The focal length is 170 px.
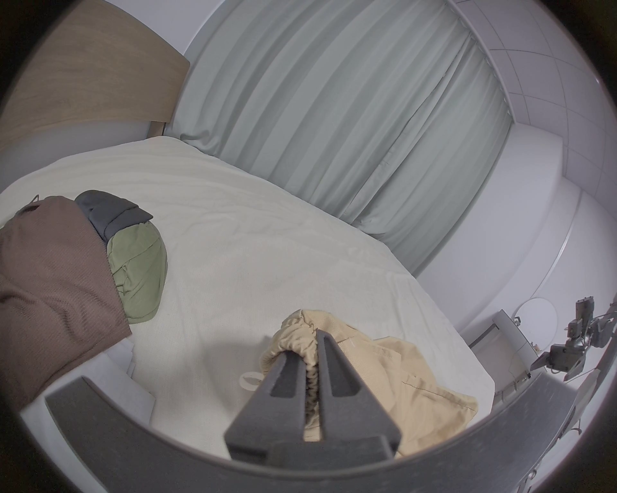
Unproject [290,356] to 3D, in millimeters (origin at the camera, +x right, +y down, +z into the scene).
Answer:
(-8, 50, 67)

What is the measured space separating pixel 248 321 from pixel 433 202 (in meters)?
1.825

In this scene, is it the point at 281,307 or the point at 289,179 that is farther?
the point at 289,179

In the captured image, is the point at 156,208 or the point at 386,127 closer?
the point at 156,208

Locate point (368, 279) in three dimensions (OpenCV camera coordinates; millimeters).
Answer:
(227, 121, 603)

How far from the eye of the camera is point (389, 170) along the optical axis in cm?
109.8

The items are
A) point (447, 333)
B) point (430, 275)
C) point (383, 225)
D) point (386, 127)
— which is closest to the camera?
point (447, 333)

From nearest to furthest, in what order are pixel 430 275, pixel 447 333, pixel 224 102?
pixel 447 333, pixel 224 102, pixel 430 275

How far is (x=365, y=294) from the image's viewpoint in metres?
0.488

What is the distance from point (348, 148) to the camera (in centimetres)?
101.7

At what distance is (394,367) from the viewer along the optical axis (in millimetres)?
139

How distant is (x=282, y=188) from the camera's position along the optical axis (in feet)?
3.601

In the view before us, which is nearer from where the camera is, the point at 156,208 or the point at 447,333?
the point at 156,208

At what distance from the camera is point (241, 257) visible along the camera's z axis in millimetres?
330

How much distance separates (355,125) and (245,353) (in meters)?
1.255

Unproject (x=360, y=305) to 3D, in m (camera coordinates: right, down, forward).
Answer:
(0.140, 0.157, 0.425)

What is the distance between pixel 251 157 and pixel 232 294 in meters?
0.977

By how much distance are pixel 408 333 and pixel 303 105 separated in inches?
48.60

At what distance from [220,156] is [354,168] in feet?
2.987

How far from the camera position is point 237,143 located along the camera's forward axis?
2.889 ft

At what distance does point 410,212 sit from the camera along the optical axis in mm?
1389

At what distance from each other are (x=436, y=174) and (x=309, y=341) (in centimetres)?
173.6

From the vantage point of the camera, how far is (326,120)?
0.886 m
